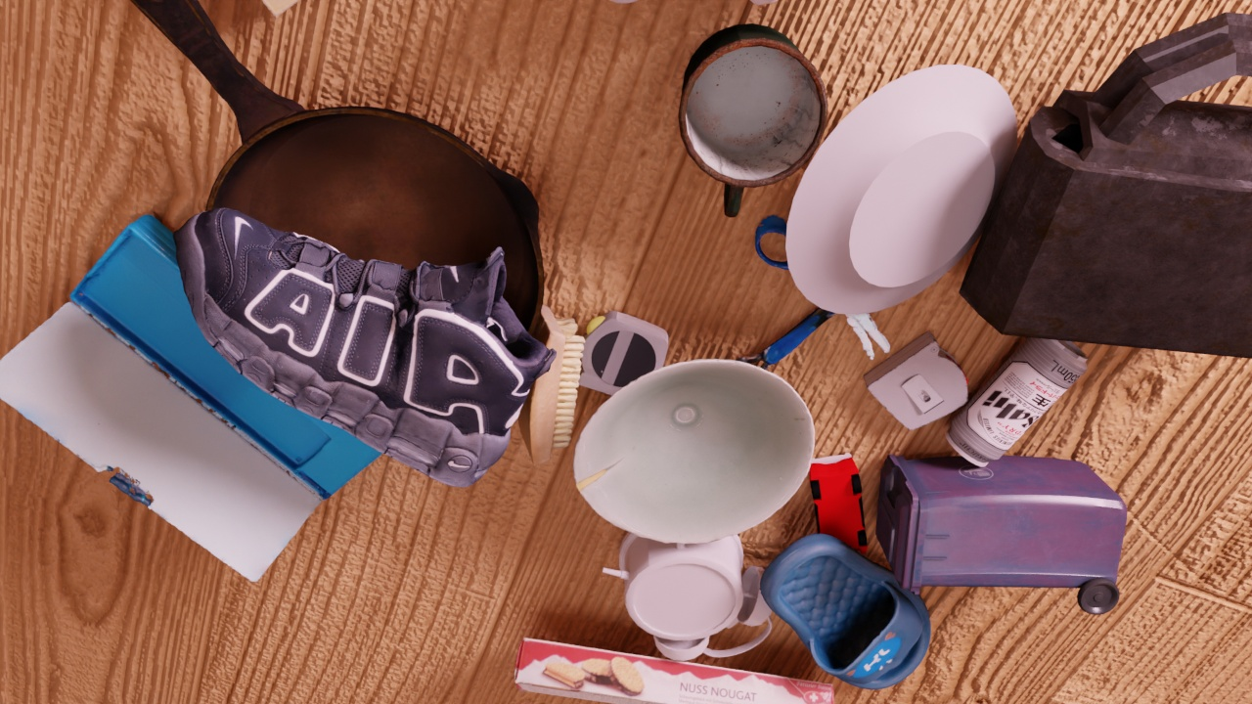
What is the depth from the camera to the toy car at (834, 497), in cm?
72.3
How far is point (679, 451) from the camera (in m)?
0.636
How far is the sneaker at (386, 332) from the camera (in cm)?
56.9
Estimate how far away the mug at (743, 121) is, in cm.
55.5
